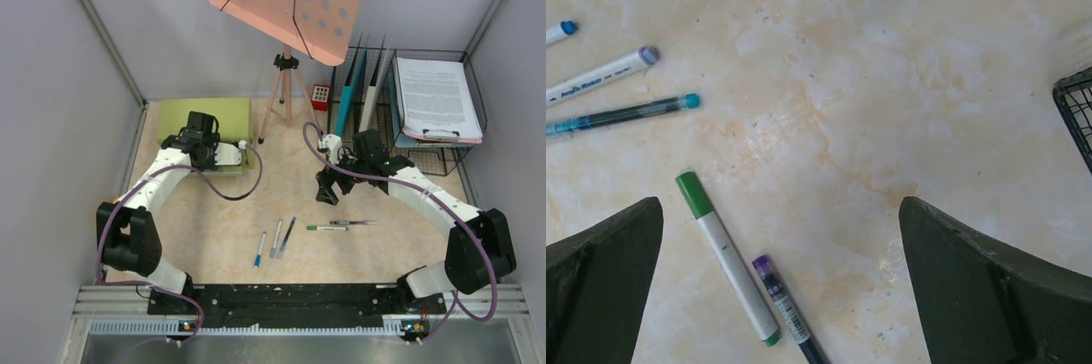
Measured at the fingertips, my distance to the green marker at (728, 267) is 13.1 centimeters.
